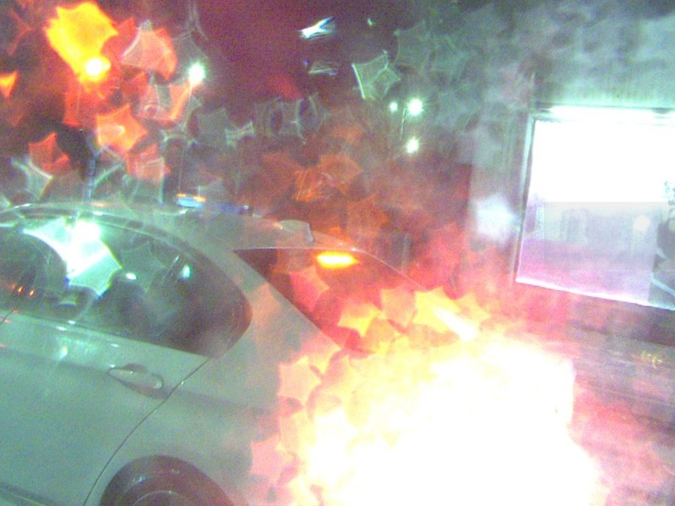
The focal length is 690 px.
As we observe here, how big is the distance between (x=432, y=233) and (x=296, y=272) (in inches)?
453

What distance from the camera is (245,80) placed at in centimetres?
2938

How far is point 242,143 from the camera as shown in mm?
58503

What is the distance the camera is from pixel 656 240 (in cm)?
1000

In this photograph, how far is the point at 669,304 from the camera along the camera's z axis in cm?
994

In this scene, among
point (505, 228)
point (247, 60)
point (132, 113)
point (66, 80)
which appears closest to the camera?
point (505, 228)

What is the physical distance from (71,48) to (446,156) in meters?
54.7

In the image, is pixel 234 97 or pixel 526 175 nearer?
pixel 526 175

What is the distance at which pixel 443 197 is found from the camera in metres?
15.6

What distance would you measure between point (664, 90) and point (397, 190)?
24.2 feet

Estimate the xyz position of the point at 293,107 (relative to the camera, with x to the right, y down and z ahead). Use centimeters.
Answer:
(-184, -574, 2801)

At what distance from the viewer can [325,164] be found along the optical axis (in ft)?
227

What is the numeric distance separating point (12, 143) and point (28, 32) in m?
21.7

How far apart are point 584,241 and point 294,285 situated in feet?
28.1

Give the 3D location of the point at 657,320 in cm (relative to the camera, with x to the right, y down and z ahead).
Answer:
(458, 93, 1010)

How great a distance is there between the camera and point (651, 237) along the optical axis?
10.0m

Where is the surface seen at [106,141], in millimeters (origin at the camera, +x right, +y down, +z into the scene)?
(-4191, -1935, 12313)

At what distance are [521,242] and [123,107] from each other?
7.21m

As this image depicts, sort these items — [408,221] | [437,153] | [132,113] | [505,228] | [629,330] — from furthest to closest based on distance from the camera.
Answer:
[437,153] → [408,221] → [132,113] → [505,228] → [629,330]

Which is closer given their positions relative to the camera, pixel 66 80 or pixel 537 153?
pixel 537 153

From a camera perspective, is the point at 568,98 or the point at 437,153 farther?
the point at 437,153

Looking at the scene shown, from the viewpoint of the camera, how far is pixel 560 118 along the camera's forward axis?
10566 millimetres

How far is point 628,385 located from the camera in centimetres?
732
